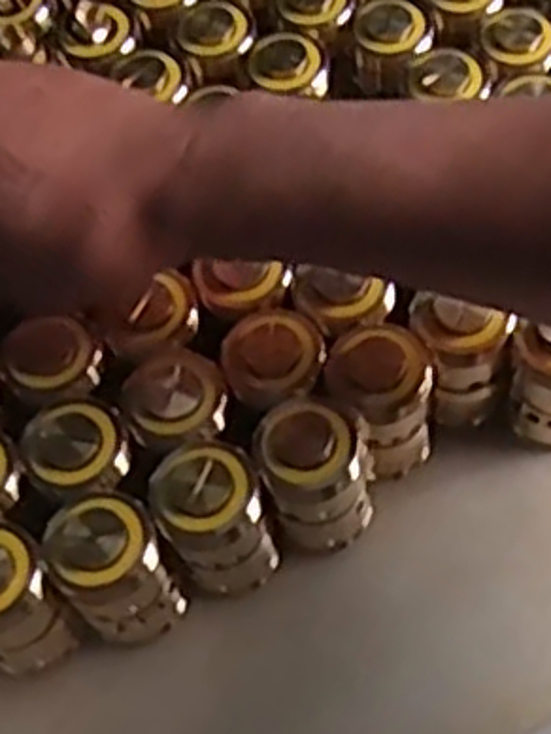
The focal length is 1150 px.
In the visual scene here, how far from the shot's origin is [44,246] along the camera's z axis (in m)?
0.38

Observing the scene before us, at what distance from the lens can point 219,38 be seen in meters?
0.51

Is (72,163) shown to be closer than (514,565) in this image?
Yes

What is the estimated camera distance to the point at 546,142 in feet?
1.06

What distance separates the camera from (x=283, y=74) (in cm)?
49.5

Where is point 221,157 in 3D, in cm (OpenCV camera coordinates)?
(-1.6, -6.5, 35.7)

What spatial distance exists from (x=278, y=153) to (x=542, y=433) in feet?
0.56

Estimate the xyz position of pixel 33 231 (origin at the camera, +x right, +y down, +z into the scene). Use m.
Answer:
(-0.078, -0.044, 0.378)

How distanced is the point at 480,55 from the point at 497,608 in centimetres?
23.3

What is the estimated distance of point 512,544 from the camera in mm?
450

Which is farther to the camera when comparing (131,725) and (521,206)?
(131,725)

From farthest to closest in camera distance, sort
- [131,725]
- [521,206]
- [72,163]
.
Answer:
[131,725], [72,163], [521,206]

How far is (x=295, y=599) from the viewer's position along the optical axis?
0.44 m

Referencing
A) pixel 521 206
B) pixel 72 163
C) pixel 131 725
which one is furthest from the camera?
pixel 131 725

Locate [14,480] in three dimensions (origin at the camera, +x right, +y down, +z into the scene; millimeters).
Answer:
(-95, 41, 431)

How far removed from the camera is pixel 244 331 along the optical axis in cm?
43.3

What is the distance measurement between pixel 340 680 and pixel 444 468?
0.314ft

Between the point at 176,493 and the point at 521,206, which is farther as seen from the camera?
the point at 176,493

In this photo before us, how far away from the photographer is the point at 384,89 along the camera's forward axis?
0.51m

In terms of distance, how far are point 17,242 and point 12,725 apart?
7.15 inches

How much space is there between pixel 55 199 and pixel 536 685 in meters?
0.25

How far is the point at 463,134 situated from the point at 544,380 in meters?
0.12

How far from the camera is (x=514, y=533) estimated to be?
0.45 m
